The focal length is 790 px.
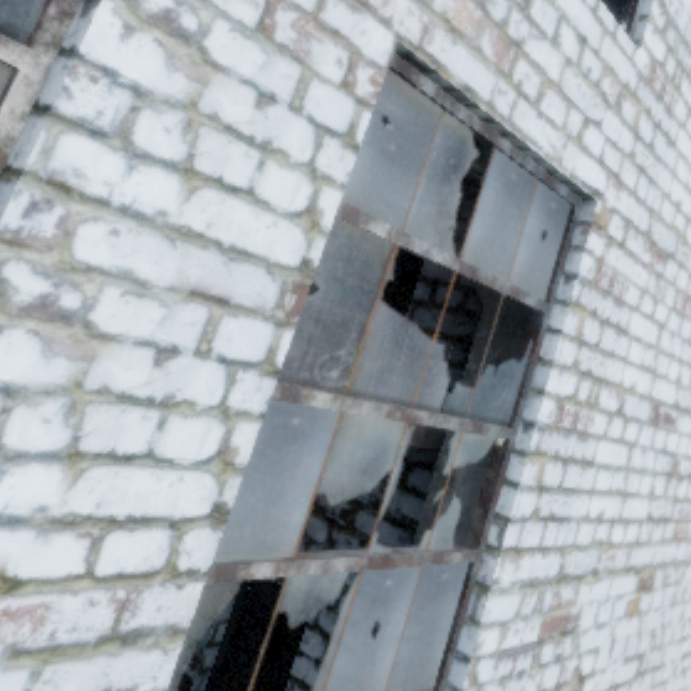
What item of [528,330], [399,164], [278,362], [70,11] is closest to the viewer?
[70,11]

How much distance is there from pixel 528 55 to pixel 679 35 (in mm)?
2795

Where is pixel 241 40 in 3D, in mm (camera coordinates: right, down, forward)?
(-489, -1443, 3734)

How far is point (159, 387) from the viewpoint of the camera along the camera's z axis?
3989mm

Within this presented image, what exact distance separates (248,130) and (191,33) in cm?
53

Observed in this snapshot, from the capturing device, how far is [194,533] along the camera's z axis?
4.37 metres

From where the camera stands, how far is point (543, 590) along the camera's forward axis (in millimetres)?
7363

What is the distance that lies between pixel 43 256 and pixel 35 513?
1059 millimetres

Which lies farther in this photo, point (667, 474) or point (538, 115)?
point (667, 474)

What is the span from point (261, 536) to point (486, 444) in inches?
125

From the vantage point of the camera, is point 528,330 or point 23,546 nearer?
point 23,546

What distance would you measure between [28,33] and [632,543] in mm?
7765

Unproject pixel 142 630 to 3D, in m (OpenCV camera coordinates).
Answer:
(-0.87, 1.25, 4.31)

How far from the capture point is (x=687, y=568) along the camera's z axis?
10.4m

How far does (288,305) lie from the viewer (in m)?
4.39

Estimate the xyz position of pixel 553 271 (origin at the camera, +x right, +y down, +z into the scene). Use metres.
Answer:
(1.78, -0.63, 6.63)

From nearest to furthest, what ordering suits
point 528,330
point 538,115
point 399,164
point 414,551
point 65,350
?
point 65,350 < point 538,115 < point 414,551 < point 528,330 < point 399,164

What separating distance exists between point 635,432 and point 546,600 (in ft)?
6.34

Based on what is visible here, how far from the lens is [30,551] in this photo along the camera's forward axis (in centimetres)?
380

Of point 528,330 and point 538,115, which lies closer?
point 538,115

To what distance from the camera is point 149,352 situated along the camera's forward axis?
390 cm

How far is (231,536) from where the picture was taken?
384 inches

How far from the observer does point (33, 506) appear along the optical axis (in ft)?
12.3
